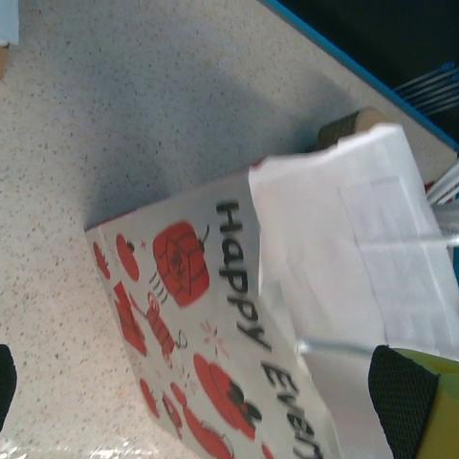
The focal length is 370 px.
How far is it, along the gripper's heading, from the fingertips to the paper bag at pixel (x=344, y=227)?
The paper bag at pixel (x=344, y=227): 156mm.

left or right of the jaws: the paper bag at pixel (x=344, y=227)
For the paper bag at pixel (x=344, y=227), it's right.

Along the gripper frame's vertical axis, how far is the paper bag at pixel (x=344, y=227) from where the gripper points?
Move the gripper 39mm down.

